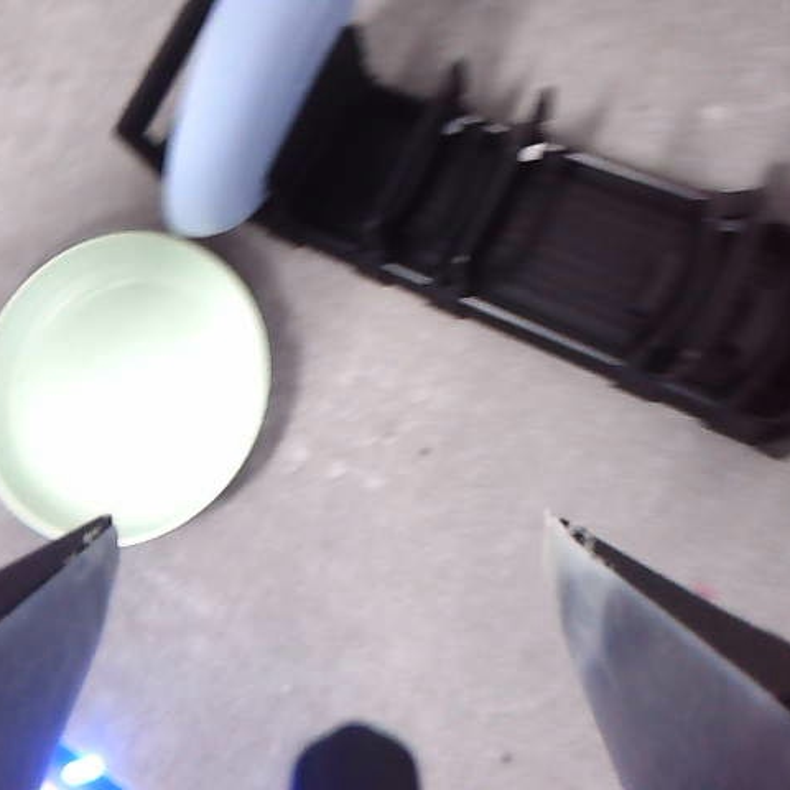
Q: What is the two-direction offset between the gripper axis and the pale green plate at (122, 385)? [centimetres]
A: Left by 14.4 centimeters / down by 9.8 centimeters
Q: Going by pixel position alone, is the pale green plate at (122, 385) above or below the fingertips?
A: Above
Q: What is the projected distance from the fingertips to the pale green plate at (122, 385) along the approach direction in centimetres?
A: Around 33.7 centimeters
